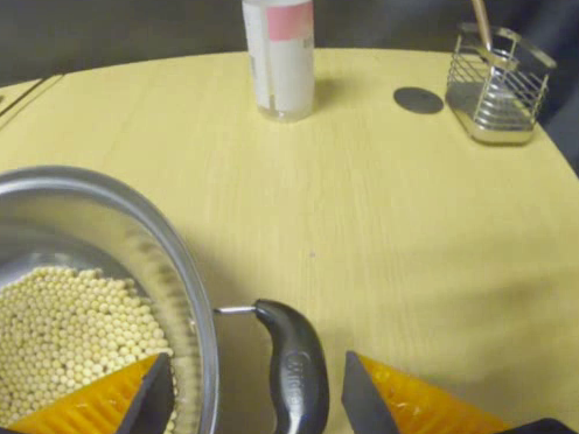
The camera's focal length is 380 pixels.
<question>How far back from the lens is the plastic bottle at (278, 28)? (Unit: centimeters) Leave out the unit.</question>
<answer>27.2</answer>
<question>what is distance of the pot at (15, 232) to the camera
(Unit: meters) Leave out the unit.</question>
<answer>0.212</answer>
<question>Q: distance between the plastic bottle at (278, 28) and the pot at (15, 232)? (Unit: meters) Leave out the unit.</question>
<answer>0.270</answer>
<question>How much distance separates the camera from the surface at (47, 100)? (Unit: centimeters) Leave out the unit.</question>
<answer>43.2</answer>
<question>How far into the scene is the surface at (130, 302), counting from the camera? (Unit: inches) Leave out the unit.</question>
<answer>8.6</answer>
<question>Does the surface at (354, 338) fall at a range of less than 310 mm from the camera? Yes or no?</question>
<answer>Yes.</answer>
